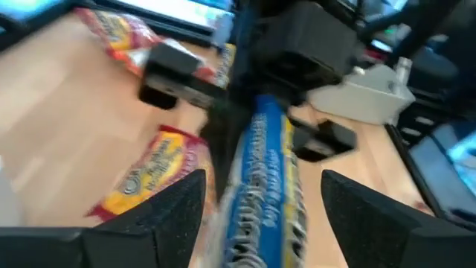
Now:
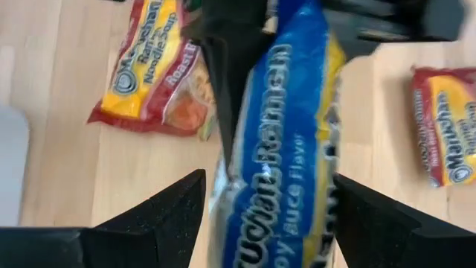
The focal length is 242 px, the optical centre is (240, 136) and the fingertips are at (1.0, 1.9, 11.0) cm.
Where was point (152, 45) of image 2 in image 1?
[159, 164]
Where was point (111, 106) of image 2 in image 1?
[113, 203]
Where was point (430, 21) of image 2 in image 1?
[337, 133]
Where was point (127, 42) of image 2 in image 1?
[139, 161]
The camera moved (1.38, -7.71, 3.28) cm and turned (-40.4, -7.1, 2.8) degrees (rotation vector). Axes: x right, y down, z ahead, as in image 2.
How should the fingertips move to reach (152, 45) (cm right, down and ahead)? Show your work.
In image 1: (159, 164)
Lens distortion: small
With the camera's turn undone = (159, 164) rotated by (40.4, 7.1, -2.8) degrees = (178, -19)
Shift in y = -19 - 45 = -64 px
Pixels from centre = -19 - 136 = -155 px
Depth = (focal length * move down - pixels from centre * move ahead) / shift = (242 * (-7.71) - (-155) * 3.28) / (-64) = (-1865.82 - (-508.4)) / (-64) = -1357.42 / (-64) = 21.2 cm
Right of the camera = (x - centre x) * depth / focal length = (152 - 240) * 21.2 / 242 = -7.7 cm
Down from the camera = (y - centre y) * depth / focal length = (45 - 136) * 21.2 / 242 = -8.0 cm
Offset = (right, down, depth) - fingertips = (-7.7, -8.0, 21.2) - (1.0, 1.9, 11.0) = (-8.7, -9.9, 10.2) cm
Is that point where the fingertips would close? no
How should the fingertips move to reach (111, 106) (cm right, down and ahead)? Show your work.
In image 1: (113, 203)
Lens distortion: small
With the camera's turn undone = (113, 203) rotated by (40.4, 7.1, -2.8) degrees = (143, 30)
Shift in y = 30 - 106 = -76 px
Pixels from centre = 30 - 136 = -106 px
Depth = (focal length * move down - pixels from centre * move ahead) / shift = (242 * (-7.71) - (-106) * 3.28) / (-76) = (-1865.82 - (-347.68)) / (-76) = -1518.14 / (-76) = 20.0 cm
Right of the camera = (x - centre x) * depth / focal length = (111 - 240) * 20.0 / 242 = -10.7 cm
Down from the camera = (y - centre y) * depth / focal length = (106 - 136) * 20.0 / 242 = -2.5 cm
Offset = (right, down, depth) - fingertips = (-10.7, -2.5, 20.0) - (1.0, 1.9, 11.0) = (-11.7, -4.4, 9.0) cm
Is that point where the fingertips would close? no
